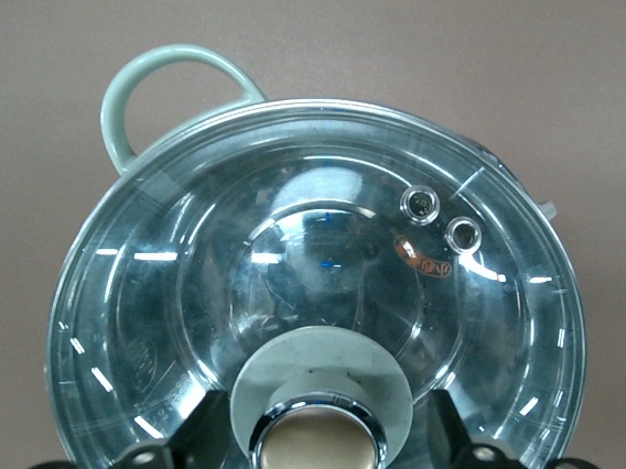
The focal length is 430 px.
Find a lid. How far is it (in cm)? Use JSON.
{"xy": [169, 292], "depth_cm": 21.3}
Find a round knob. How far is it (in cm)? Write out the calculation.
Pixel: (319, 457)
Edges: (260, 455), (376, 455)
Span in the image = 376 - 260 = 116 px
Physical span: about 3.8 cm
Depth = focal length * physical span / span in the image = 430 * 3.8 / 116 = 14.1 cm
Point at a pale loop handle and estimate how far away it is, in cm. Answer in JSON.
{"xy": [159, 57], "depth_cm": 17.5}
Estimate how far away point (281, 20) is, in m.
0.289
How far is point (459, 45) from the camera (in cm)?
29.9
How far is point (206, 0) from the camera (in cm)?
28.4
